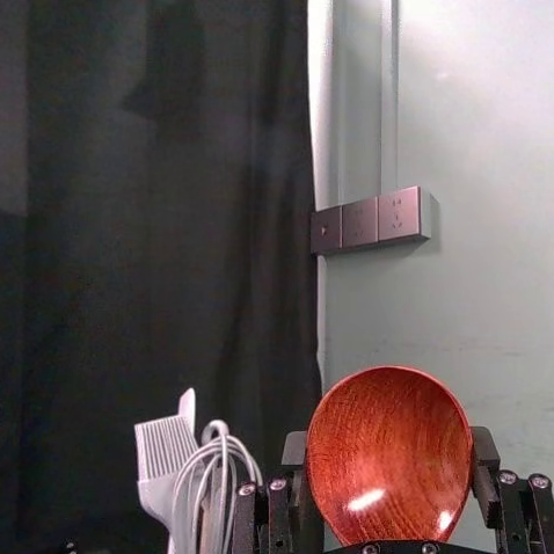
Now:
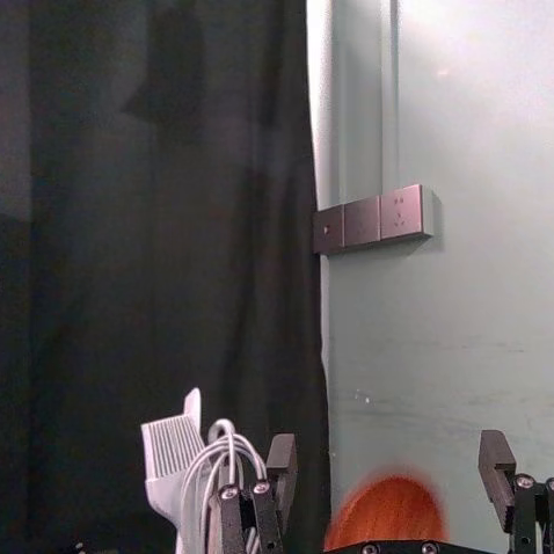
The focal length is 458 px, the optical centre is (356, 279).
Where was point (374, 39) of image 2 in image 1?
[375, 41]
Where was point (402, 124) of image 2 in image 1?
[402, 126]
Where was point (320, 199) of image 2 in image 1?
[318, 200]
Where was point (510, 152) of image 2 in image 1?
[509, 155]
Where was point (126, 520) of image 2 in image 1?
[118, 520]
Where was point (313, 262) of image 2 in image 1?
[310, 263]
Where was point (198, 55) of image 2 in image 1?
[198, 53]
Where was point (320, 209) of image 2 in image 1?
[318, 209]
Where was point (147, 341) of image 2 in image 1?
[142, 339]
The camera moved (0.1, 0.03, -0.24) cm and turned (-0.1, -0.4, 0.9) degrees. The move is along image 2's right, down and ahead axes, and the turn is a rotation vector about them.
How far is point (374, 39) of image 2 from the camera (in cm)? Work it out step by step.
Match in image 1: (375, 41)
Lens distortion: small
Without the rotation = (375, 41) rotated by (0.1, 0.4, -0.9) degrees = (374, 40)
Parallax in y = 40 - 39 = 1 px, too small to triangulate
Depth by eye: about 94.2 cm
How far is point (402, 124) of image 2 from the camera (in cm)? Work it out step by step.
Match in image 1: (402, 126)
Lens distortion: small
Without the rotation = (402, 126) rotated by (0.1, 0.4, -0.9) degrees = (403, 124)
Parallax in x = 403 - 402 = 1 px, too small to triangulate
Depth by eye: about 87.4 cm
